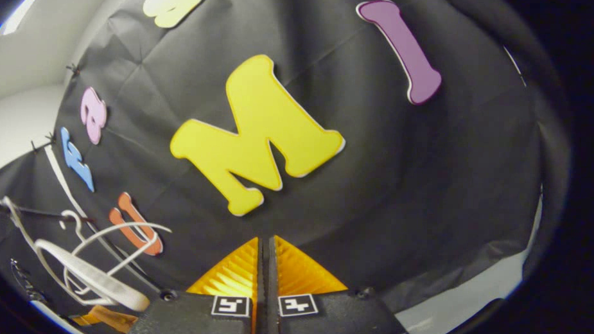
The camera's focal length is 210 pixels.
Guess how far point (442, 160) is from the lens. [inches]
About 16.7 in
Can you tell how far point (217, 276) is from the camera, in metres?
About 0.090 m
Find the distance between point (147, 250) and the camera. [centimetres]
About 60.6 cm
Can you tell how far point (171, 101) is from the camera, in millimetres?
About 432 mm
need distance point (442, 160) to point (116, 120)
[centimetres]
About 95.7 cm
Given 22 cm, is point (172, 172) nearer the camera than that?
No
